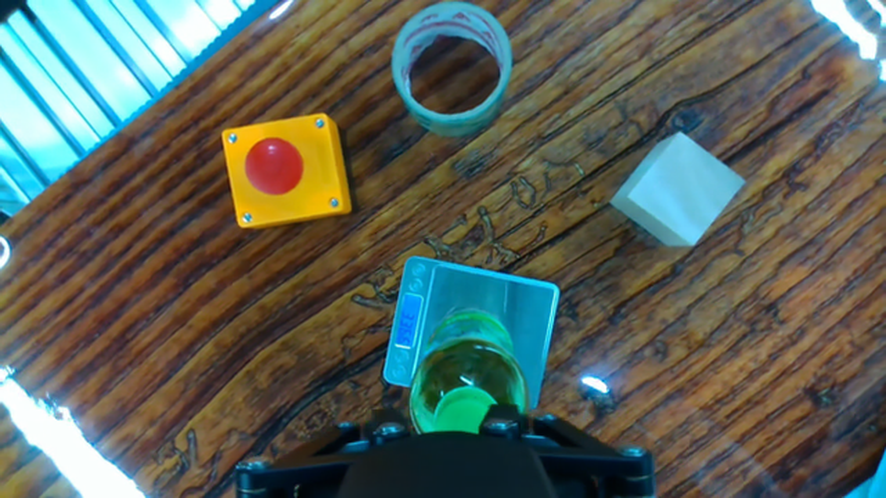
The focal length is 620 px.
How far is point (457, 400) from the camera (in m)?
0.283
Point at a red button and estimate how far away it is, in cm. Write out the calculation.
Location: (274, 165)
Endpoints: (245, 166), (302, 166)
Span in pixels = 302 - 245 = 57 px
Physical span ≈ 3.8 cm
Depth = focal length · physical span / span in pixels = 620 · 3.8 / 57 = 41.3 cm
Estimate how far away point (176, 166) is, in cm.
51.5
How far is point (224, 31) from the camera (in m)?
0.518
